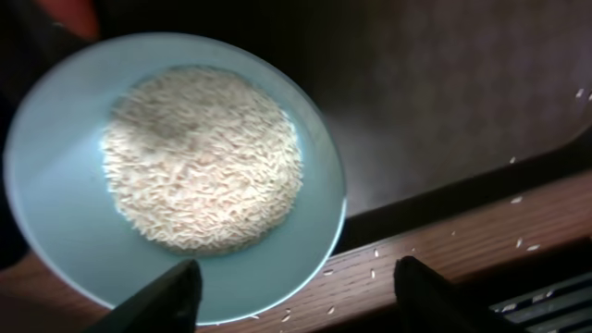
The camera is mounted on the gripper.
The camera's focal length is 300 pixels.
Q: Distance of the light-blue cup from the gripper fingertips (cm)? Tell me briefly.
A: approx 9.4 cm
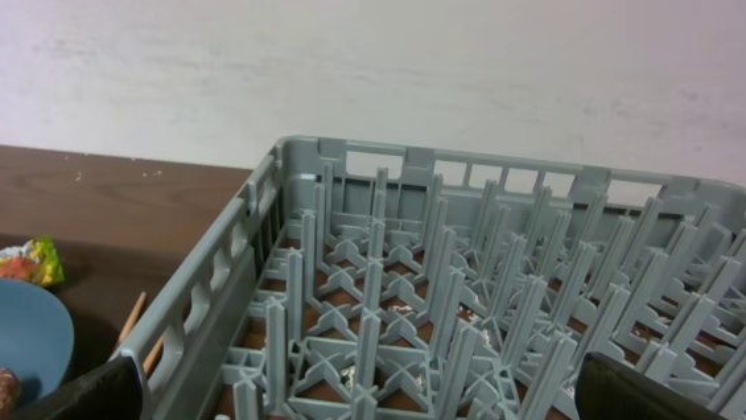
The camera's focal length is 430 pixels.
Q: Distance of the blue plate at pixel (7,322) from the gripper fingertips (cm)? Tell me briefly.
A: approx 30.7 cm
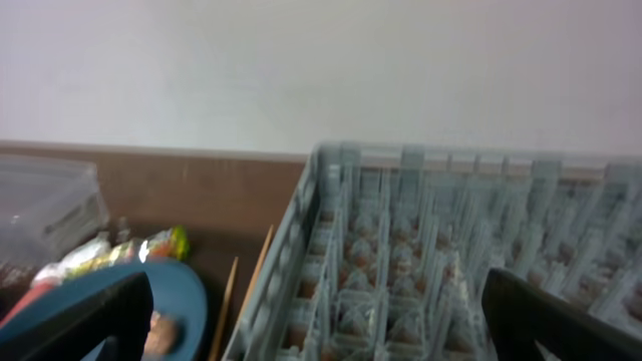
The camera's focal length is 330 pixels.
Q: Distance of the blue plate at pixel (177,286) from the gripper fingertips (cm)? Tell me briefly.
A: approx 32.6 cm
